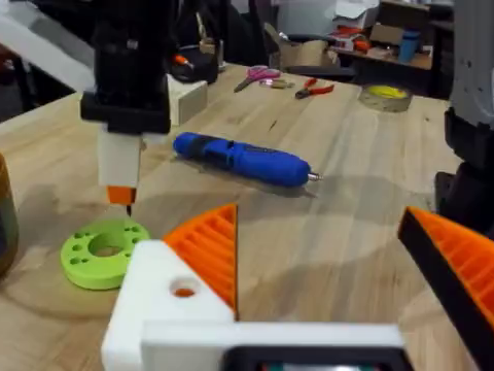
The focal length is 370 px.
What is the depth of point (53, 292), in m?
0.349
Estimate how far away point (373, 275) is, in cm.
39.0
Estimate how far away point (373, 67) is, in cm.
228.9
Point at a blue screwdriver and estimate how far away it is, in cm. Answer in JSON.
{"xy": [273, 166], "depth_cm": 50.0}
